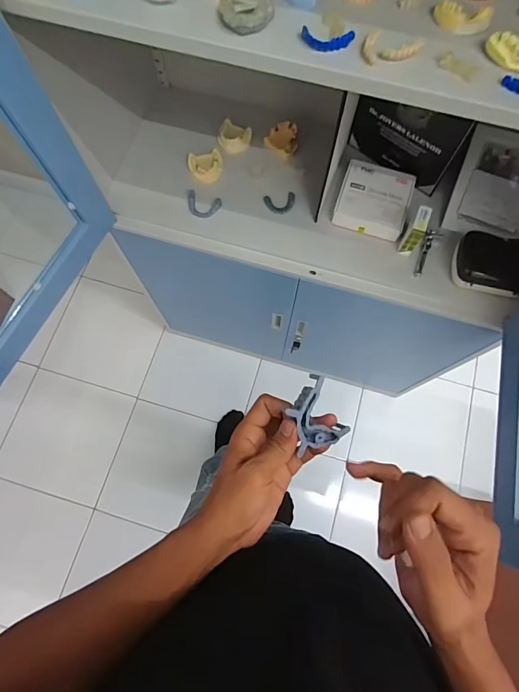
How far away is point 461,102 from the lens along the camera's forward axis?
1.394 ft

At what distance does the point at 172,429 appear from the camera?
4.878ft

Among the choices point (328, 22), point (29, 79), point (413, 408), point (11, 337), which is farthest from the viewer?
point (413, 408)

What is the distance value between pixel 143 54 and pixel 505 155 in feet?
2.530

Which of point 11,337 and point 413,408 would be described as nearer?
point 11,337

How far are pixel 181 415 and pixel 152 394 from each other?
136 mm

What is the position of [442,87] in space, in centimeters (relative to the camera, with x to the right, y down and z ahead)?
(19.9, -28.1, 42.8)

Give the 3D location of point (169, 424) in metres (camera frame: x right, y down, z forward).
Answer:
(-0.339, 0.294, 1.484)

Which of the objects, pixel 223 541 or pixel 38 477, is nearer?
pixel 223 541

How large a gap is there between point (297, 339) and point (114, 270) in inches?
29.97

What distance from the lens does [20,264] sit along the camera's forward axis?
155.5 cm

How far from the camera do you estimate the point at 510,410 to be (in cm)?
66.8

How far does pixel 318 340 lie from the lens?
149.7 centimetres

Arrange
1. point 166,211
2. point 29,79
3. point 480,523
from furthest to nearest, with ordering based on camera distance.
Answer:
point 166,211
point 29,79
point 480,523

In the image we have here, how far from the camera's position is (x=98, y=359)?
146.8cm

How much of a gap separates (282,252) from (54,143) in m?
0.449

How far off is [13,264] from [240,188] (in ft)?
3.814

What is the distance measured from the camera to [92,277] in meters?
1.448

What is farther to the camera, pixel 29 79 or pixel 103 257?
pixel 103 257

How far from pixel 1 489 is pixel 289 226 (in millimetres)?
1331

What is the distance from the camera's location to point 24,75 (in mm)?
519

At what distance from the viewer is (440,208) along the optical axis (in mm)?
805

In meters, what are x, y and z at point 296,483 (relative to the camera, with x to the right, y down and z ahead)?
(0.123, 0.459, 1.318)
